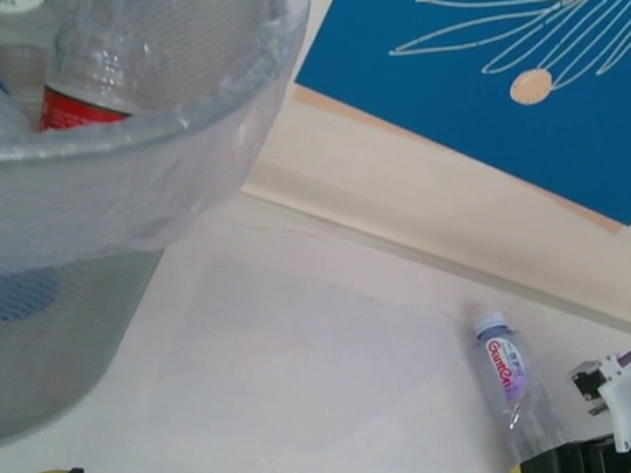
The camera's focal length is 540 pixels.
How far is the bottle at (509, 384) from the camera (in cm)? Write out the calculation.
Real span ≈ 5.5 cm
Opposite edges: (486, 395), (537, 372)
Span in pixels = sqrt((537 - 486)^2 + (395 - 372)^2) = 56 px
Distance = focal length * real span / span in pixels = 540 * 5.5 / 56 = 53.0 cm
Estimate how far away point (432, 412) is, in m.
0.503
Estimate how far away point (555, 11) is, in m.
0.416
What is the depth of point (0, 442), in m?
0.328
